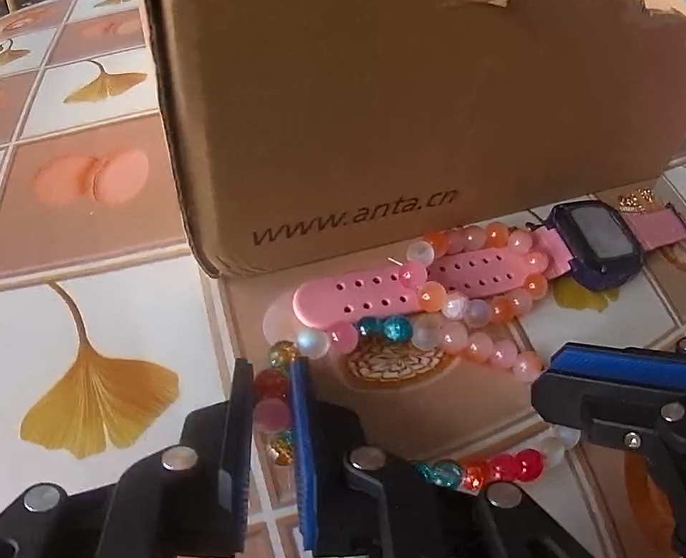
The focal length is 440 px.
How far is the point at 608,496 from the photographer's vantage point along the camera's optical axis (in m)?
0.114

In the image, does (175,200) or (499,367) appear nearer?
(499,367)

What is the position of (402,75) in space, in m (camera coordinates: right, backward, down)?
(0.016, -0.102, -0.050)

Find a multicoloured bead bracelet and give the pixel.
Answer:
(272, 386)

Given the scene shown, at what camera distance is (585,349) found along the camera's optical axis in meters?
0.115

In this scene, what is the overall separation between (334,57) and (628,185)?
8.49 inches

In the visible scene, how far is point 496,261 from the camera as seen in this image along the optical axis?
16.0cm

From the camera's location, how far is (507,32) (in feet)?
0.332

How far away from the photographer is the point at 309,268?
0.153 m

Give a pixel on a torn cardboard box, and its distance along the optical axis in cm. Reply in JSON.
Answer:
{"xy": [407, 87], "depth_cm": 10.6}

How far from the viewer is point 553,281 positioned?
16.5 cm

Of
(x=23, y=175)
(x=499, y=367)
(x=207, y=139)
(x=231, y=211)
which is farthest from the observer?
(x=23, y=175)

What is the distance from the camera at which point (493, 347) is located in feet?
0.463

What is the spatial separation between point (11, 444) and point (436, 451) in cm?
12.6

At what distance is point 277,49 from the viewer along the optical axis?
84 millimetres

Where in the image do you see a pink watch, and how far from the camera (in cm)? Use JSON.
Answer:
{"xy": [594, 244], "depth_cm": 15.9}

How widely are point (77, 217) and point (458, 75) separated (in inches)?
5.82

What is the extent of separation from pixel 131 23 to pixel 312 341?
302mm

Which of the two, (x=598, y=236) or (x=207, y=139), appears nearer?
(x=207, y=139)

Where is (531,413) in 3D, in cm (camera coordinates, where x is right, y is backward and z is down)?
(6.2, -13.0, 4.3)
